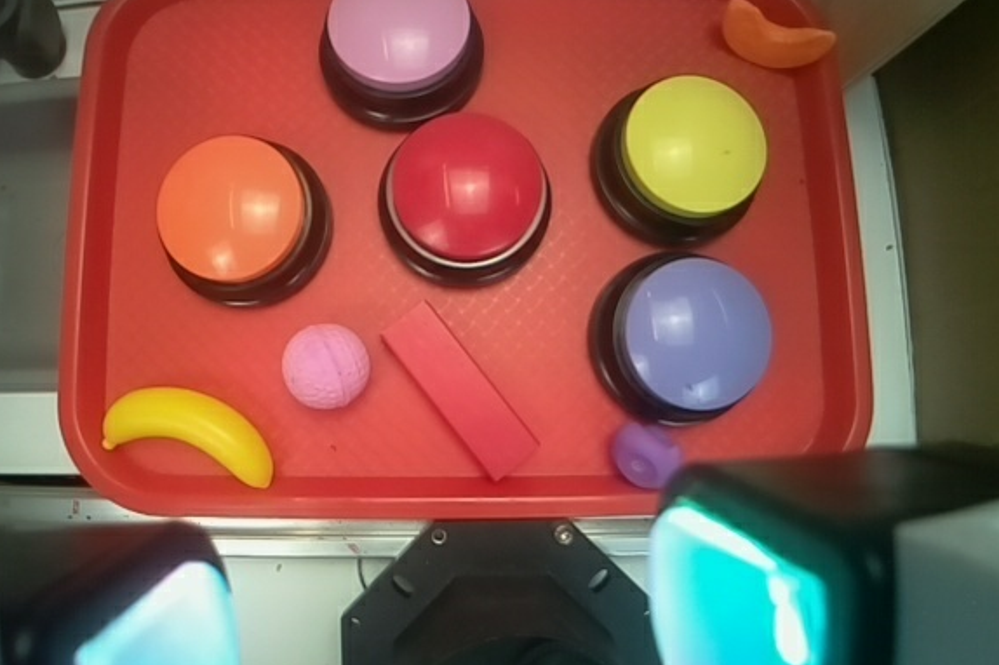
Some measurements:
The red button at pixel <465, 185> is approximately 8 centimetres in width.
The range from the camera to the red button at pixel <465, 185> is 26 centimetres.
